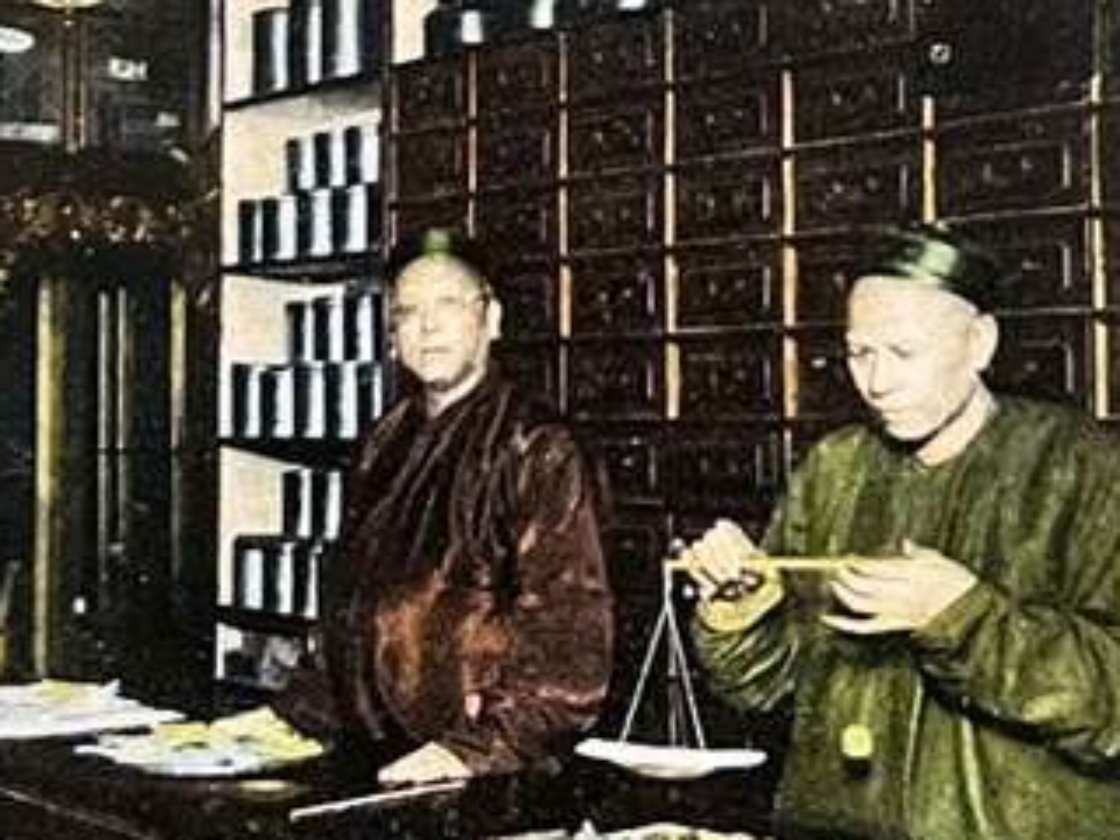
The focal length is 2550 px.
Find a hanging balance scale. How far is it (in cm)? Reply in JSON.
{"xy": [680, 691], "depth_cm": 329.1}
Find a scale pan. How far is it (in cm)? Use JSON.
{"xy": [666, 757], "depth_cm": 314.1}
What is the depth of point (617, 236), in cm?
401.3
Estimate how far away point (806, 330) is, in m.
3.797
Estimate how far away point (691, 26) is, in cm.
402.7
